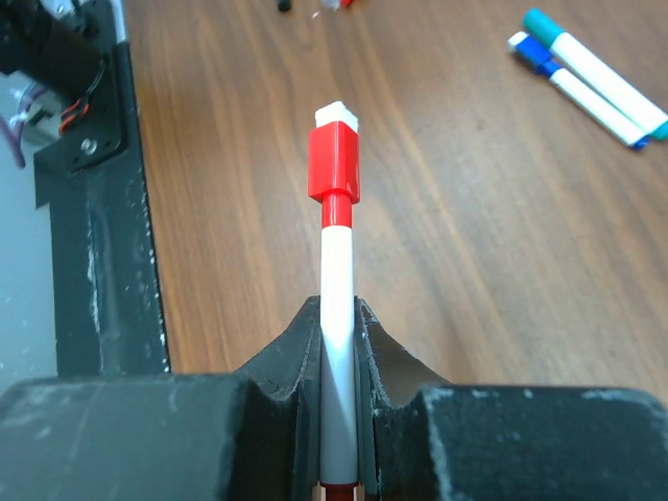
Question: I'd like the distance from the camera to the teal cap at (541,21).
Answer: 27.2 centimeters

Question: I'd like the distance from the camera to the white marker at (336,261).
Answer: 11.2 centimeters

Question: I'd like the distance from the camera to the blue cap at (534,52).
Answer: 26.8 centimeters

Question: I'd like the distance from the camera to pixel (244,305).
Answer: 31.4 centimeters

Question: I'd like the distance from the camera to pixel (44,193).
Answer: 40.6 centimeters

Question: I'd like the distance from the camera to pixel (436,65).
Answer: 30.4 centimeters

